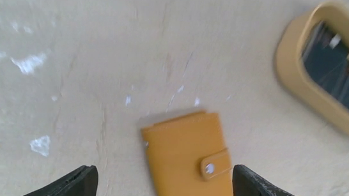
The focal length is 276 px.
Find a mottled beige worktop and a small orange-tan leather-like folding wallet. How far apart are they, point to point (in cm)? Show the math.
Mottled beige worktop: at (63, 65), depth ≈ 24.0 cm
Small orange-tan leather-like folding wallet: at (188, 169), depth ≈ 26.0 cm
Gap in the image plane ≈ 14.5 cm
Depth gap = 26.0 − 24.0 = 2.0 cm
Distance = √(gap in the image plane² + depth gap²) = √(14.5² + 2.0²) = 14.6 cm
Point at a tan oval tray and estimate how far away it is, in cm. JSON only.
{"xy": [287, 54], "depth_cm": 29.2}
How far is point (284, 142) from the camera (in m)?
0.33
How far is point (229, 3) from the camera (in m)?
0.30
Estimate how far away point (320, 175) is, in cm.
34.6
